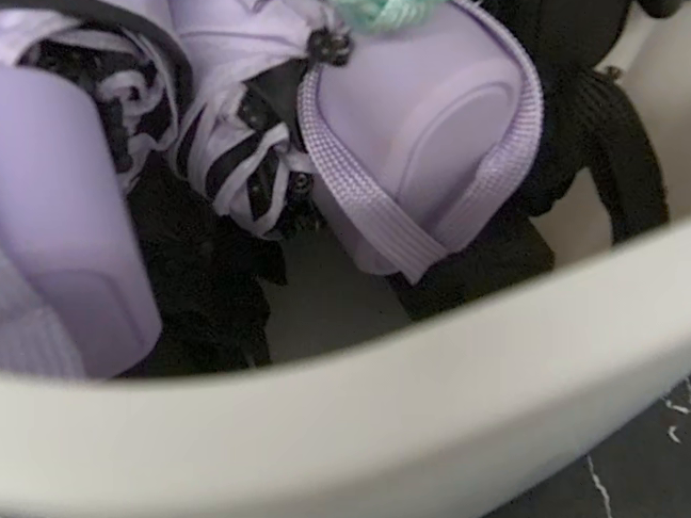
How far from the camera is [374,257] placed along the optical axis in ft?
0.430

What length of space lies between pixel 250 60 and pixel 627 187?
0.078 meters

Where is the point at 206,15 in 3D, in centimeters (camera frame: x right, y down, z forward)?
(-2.3, -3.7, 11.1)

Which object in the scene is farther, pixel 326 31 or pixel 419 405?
pixel 326 31

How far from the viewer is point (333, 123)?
11.8 cm

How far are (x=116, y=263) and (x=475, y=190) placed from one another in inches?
2.81

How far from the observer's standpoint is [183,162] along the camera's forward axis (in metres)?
0.121

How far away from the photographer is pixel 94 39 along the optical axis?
0.292 feet

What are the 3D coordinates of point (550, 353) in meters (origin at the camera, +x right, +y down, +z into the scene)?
(0.011, 0.005, 0.044)

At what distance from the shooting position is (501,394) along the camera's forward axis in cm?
4.2

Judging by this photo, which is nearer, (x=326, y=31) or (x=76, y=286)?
(x=76, y=286)

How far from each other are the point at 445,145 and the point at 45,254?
69 mm

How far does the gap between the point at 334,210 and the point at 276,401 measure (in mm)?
92

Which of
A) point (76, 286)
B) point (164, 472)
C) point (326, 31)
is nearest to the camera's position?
point (164, 472)

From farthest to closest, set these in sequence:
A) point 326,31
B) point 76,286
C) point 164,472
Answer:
point 326,31 > point 76,286 > point 164,472

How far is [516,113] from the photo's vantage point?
0.124 metres

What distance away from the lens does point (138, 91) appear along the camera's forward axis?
101 mm

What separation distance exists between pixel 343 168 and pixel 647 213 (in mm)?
63

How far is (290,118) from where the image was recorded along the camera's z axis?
0.116m

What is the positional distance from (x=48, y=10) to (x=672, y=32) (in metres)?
0.125

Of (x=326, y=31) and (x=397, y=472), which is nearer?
(x=397, y=472)

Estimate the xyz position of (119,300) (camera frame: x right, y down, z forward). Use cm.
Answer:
(-2.5, 0.4, 7.8)

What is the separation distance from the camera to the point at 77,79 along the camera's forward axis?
91 millimetres
